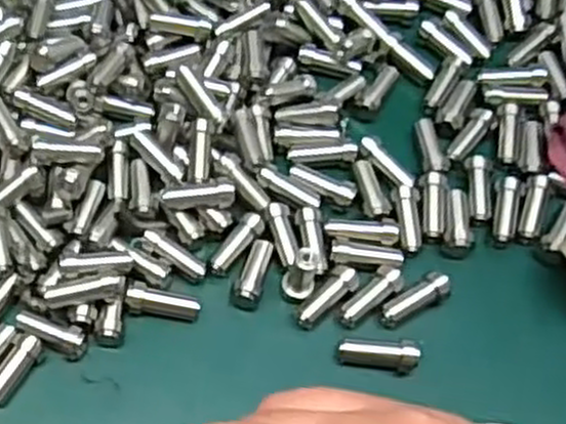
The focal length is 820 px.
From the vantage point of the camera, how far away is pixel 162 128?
327 millimetres

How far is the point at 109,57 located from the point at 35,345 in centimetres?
12.9

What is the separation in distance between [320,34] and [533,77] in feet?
0.29

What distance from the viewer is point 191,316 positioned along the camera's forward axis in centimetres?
29.9

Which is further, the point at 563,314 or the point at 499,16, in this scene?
the point at 499,16

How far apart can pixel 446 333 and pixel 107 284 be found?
12.5cm

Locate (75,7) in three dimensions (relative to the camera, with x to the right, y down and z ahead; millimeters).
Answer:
(-94, -93, 367)

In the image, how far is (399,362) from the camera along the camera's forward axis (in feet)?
0.97

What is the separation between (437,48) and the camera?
15.11 inches

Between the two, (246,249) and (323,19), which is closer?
(246,249)

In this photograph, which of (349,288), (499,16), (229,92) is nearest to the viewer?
(349,288)

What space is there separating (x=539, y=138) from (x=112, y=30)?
0.18m

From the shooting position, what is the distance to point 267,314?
308 mm

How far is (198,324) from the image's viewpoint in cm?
30.3

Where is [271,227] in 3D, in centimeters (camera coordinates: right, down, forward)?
(-0.6, 0.6, 31.9)

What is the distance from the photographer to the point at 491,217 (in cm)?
33.8

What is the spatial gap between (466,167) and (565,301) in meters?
0.06

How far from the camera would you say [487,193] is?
0.34 m

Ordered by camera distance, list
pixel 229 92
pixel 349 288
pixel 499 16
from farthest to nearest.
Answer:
pixel 499 16 → pixel 229 92 → pixel 349 288

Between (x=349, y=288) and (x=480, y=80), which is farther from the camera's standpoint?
(x=480, y=80)

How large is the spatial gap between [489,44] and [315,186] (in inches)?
4.35

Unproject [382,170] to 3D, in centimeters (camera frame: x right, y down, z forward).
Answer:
(3.8, -1.6, 34.0)

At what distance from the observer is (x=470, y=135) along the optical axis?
357mm
